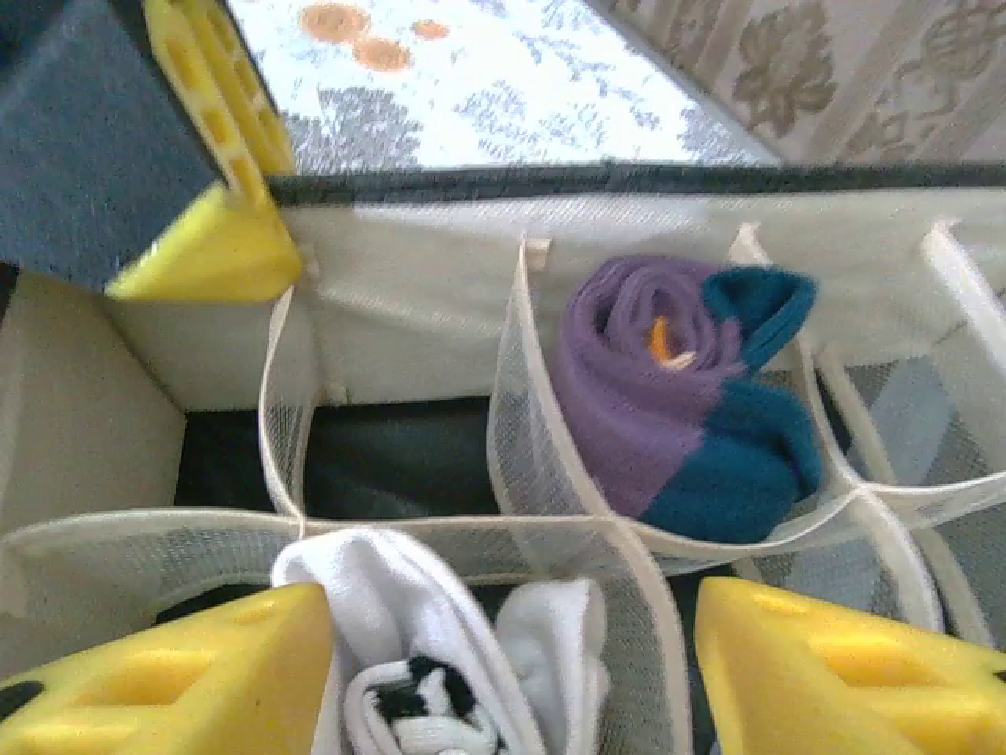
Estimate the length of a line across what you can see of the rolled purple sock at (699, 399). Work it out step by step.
True size ≈ 5.2 cm
Endpoints: (558, 399), (794, 399)
Size in pixels = 794 − 558 = 236 px
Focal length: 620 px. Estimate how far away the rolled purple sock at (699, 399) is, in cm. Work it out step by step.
Distance = focal length × true size / size in pixels = 620 × 5.2 / 236 = 13.7 cm
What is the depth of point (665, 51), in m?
0.401
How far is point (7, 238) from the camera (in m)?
0.113
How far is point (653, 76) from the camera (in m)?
0.359
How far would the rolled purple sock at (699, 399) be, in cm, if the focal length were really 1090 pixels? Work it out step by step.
Distance = focal length × true size / size in pixels = 1090 × 5.2 / 236 = 24.0 cm
